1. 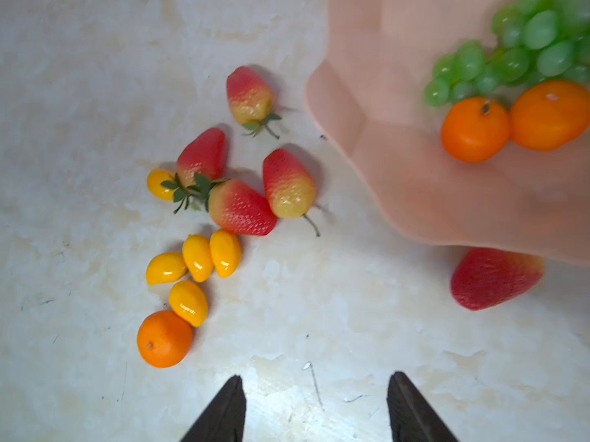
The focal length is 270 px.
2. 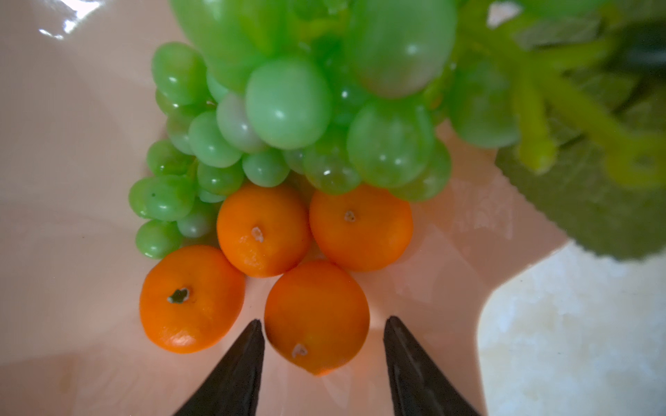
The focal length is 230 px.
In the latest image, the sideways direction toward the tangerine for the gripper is left.
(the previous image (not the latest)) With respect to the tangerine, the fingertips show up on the left side of the frame.
